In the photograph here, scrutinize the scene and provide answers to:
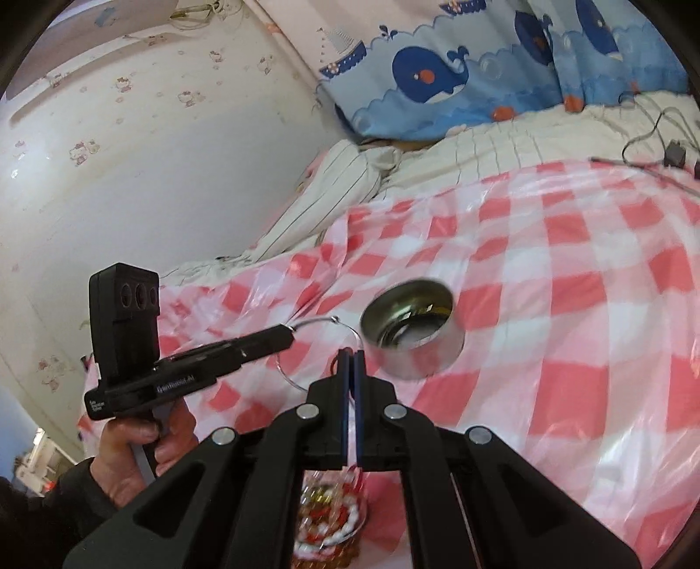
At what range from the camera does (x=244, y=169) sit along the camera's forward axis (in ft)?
3.120

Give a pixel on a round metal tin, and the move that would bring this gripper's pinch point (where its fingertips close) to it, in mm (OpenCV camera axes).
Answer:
(411, 334), offset (63, 6, 146)

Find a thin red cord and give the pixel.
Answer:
(332,365)

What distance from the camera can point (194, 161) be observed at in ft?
2.705

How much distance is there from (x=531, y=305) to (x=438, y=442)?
0.210 meters

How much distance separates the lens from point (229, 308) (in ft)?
1.673

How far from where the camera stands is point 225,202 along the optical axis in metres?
0.921

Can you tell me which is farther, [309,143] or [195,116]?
[309,143]

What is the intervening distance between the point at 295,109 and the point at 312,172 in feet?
1.759

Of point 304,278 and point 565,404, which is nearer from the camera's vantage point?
point 565,404

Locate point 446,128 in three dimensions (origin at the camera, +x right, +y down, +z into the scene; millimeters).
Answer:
(313, -545, 728)

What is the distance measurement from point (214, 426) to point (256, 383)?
0.302 feet

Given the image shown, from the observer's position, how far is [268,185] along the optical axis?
1026 mm

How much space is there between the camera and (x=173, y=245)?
0.811 meters

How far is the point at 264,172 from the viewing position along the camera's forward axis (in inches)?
39.62

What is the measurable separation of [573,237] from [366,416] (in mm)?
301

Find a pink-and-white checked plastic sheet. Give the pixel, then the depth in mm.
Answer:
(568, 271), 201 mm

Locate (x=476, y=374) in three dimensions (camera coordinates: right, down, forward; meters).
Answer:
(0.103, 0.066, 0.199)

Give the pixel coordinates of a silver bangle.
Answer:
[324,324]

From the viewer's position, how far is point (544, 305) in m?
0.198

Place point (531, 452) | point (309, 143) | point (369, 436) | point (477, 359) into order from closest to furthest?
point (369, 436) < point (531, 452) < point (477, 359) < point (309, 143)
